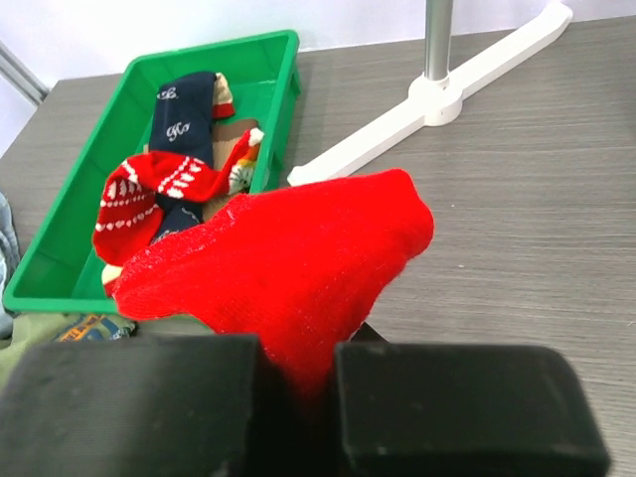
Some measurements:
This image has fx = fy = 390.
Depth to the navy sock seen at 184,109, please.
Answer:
around 46.1 cm
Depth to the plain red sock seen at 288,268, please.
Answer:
around 9.6 cm
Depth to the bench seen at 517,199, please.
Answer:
around 35.7 cm
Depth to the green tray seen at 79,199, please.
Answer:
around 43.9 cm
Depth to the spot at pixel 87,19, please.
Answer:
around 57.6 cm
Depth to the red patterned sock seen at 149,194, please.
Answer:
around 38.2 cm
